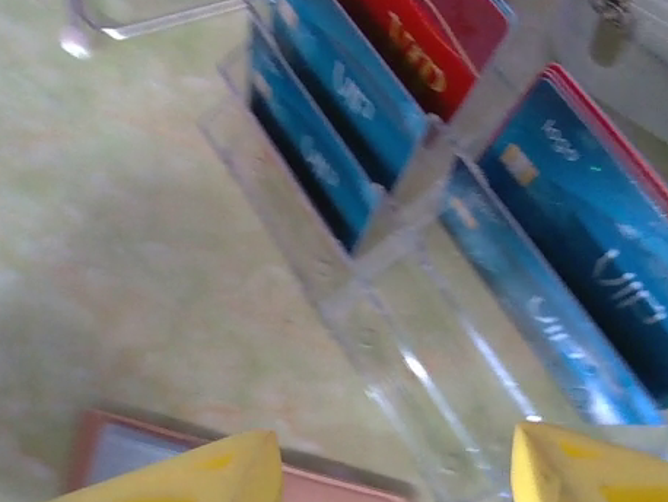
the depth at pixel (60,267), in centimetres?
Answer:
Depth: 30cm.
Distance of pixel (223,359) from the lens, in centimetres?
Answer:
Roughly 27cm.
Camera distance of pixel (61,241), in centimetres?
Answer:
About 30cm from the camera.
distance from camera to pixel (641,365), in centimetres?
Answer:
That's 14cm.
